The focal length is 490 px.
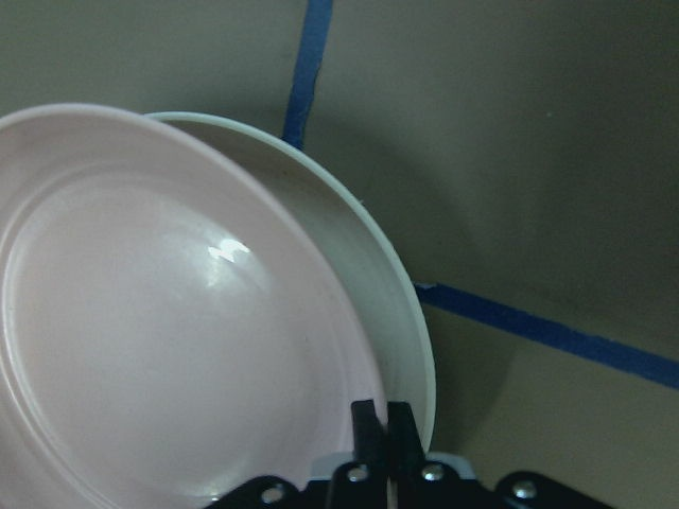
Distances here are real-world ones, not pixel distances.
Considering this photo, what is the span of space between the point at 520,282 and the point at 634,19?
0.092m

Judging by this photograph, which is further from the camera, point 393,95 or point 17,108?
point 17,108

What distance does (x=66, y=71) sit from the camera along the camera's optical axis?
8.81 inches

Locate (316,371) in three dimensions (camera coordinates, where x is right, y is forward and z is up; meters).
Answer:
(-0.008, 0.152, -0.036)

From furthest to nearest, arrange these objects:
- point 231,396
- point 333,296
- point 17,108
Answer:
point 17,108
point 231,396
point 333,296

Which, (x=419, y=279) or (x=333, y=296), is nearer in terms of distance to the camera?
(x=333, y=296)

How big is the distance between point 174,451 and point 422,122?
0.148 metres

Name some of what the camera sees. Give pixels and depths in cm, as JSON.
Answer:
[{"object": "cream plate", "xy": [377, 287], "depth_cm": 17.5}]

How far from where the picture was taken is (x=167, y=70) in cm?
20.8

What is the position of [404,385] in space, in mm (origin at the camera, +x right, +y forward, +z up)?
(23, 179, -47)

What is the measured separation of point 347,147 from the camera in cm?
19.1

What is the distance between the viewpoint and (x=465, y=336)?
19.3cm

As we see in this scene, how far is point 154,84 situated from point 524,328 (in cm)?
18.2

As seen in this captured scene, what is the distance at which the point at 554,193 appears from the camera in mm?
172

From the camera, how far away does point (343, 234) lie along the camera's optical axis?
0.569 feet

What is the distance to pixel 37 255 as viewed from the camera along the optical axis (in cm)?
17.1

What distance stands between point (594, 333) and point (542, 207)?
0.050 m

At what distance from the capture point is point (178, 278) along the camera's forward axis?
0.157 metres
